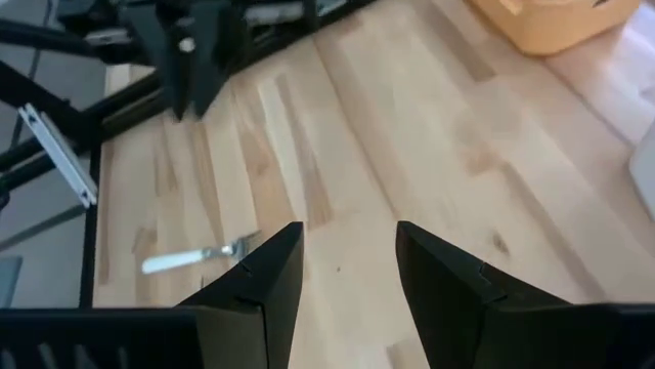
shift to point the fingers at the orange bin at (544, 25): 197 millimetres to the right / 85 millimetres up
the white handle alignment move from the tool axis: 211 millimetres to the left / 173 millimetres down
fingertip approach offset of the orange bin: 249 millimetres
